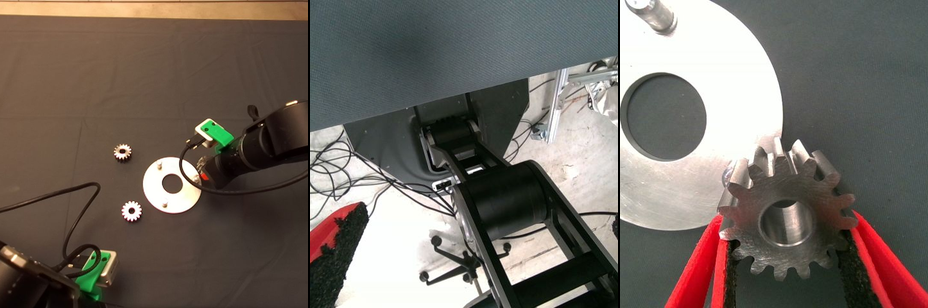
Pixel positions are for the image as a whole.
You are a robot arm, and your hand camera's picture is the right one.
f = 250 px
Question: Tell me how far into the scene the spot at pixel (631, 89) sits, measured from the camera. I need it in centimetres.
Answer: Around 13.8 centimetres.

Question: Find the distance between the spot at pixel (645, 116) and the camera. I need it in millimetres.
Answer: The camera is 143 millimetres from the spot at pixel (645, 116).

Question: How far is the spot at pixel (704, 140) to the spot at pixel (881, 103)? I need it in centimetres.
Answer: About 10.6 centimetres.

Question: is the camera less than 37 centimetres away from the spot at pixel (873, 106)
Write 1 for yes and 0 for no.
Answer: 1

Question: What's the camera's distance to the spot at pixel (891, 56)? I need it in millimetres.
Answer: Roughly 146 millimetres from the viewpoint.

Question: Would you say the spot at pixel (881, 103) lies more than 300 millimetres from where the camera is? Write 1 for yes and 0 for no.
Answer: 0

